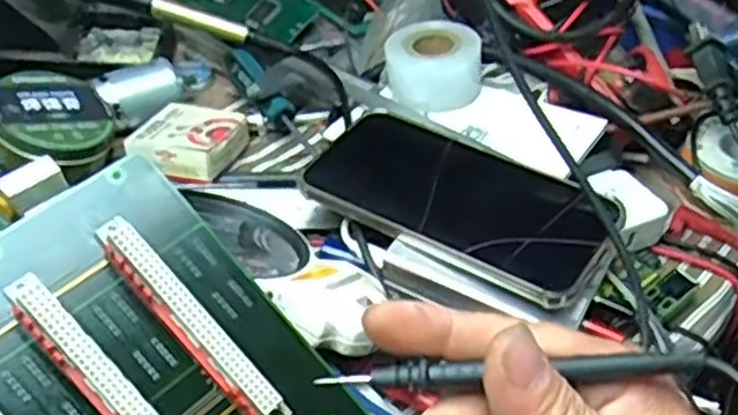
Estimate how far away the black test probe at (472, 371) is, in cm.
24.3
